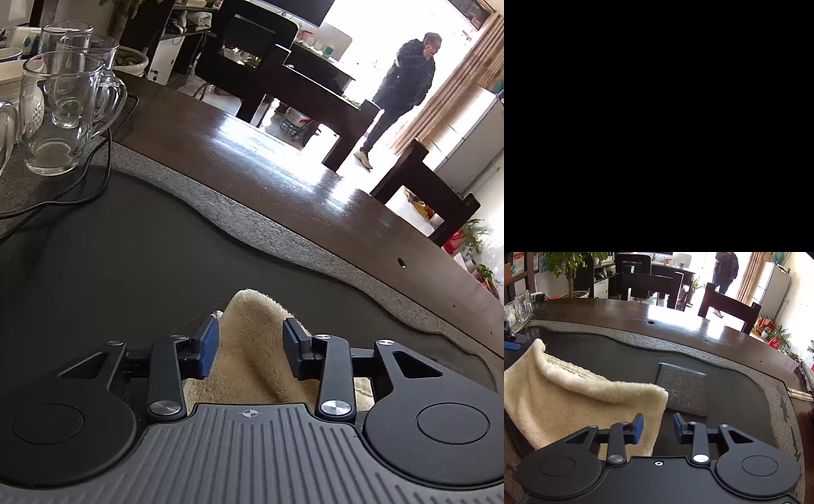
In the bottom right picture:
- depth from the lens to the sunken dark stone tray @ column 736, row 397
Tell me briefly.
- About 9.9 in.
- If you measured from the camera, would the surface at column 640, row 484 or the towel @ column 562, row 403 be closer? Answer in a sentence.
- The surface at column 640, row 484 is closest.
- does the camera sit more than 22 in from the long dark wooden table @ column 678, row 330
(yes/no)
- No.
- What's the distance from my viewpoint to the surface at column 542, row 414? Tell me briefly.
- 6.3 in, roughly.
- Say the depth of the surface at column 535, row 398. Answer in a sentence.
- The camera is 6.5 in from the surface at column 535, row 398.
